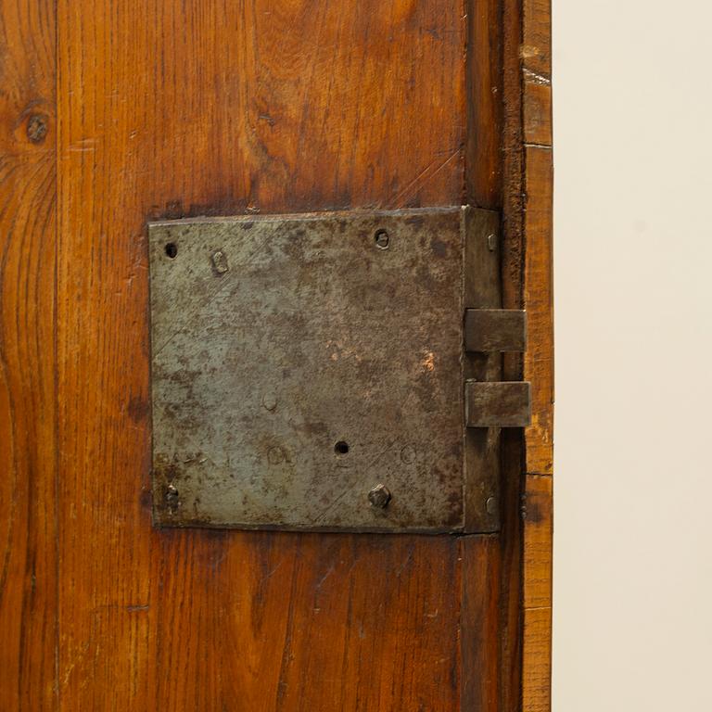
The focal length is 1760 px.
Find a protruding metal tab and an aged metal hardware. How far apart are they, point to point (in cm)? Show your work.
Protruding metal tab: at (497, 404), depth ≈ 77.3 cm
Aged metal hardware: at (329, 372), depth ≈ 78.1 cm
Offset in the image plane ≈ 7.5 cm
Depth offset = 78.1 − 77.3 = 0.8 cm
Distance = √(offset in the image plane² + depth offset²) = √(7.5² + 0.8²) = 7.5 cm
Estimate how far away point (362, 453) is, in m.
0.778
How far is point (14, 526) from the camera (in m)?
0.829
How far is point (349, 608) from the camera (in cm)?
79.2
